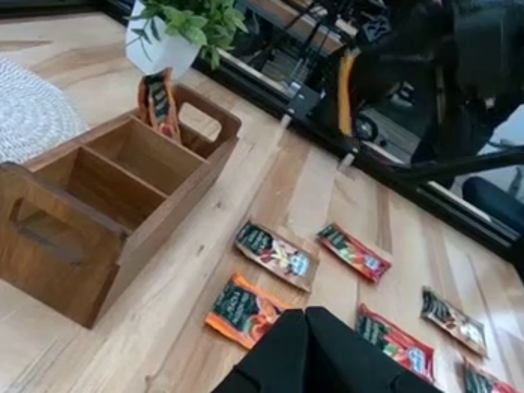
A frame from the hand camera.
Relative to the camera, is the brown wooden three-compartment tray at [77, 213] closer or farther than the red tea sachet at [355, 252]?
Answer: closer
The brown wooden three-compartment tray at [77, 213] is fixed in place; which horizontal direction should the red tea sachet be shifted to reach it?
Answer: left
